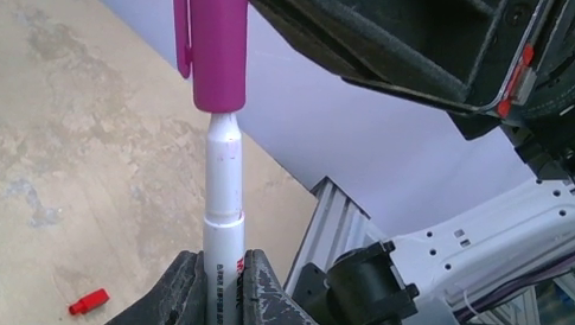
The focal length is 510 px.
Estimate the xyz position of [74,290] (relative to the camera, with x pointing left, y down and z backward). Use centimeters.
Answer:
(18.6, 11.1, -42.8)

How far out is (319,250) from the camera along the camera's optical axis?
697 mm

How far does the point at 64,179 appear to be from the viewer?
0.493m

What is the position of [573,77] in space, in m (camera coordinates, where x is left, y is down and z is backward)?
(-0.115, -0.034, -0.215)

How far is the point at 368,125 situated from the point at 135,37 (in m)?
0.362

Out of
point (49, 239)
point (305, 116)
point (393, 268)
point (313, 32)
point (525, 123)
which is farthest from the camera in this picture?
point (305, 116)

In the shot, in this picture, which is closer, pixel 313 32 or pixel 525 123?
pixel 313 32

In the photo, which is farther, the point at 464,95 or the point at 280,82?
the point at 280,82

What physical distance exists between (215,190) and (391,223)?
2.460 feet

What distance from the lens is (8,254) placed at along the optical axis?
16.06 inches

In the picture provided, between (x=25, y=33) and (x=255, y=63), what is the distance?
31.0cm

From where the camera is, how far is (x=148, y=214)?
54.0 centimetres

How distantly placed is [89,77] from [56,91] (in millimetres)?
61

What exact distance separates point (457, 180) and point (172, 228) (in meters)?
0.436

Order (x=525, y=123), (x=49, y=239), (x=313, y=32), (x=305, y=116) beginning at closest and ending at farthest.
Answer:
(x=313, y=32) → (x=525, y=123) → (x=49, y=239) → (x=305, y=116)

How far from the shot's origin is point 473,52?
138 millimetres

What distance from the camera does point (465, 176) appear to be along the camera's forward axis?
761 millimetres

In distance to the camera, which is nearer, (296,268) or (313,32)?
(313,32)

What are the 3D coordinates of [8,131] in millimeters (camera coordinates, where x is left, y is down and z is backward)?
(274, -31, -483)

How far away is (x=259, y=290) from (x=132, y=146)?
1.679 feet

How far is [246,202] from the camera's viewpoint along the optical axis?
66.4 centimetres

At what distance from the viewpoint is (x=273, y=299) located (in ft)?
0.341

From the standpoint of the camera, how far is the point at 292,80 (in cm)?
75.1
